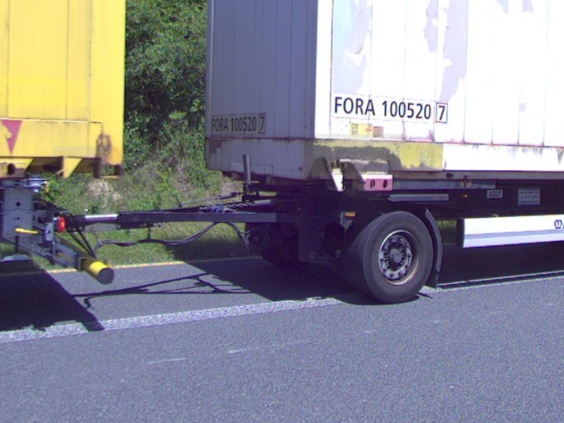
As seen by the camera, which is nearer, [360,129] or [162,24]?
[162,24]

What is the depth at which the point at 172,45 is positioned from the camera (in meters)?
5.37

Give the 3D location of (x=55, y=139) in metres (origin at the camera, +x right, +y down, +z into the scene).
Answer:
(-1.65, -0.51, 5.00)

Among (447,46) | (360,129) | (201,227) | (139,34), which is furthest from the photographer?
(360,129)

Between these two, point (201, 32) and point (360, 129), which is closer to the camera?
point (201, 32)

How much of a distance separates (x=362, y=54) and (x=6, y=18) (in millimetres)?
3611

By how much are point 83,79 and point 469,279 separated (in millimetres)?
4375

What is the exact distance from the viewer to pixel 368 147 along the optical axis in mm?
7001

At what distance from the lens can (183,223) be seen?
6.03 m

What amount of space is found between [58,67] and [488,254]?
4.77 metres

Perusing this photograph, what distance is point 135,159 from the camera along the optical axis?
17.2 feet

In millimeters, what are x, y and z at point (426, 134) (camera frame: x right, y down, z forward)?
(1428, -734, 6628)

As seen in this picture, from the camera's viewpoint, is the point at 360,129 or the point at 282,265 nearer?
the point at 360,129

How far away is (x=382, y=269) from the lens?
8.14 m

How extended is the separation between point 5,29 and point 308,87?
4.04m

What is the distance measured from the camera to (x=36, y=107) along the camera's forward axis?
493 centimetres

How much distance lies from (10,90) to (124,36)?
35.6 inches

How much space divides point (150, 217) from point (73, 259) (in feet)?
2.47

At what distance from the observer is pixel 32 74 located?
4873 mm

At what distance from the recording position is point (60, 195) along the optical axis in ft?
19.0

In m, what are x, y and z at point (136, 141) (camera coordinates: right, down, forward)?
(-1.12, -0.53, 5.29)

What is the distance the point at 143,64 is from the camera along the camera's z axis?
5234 mm

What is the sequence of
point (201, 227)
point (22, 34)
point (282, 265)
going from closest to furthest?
point (22, 34), point (201, 227), point (282, 265)
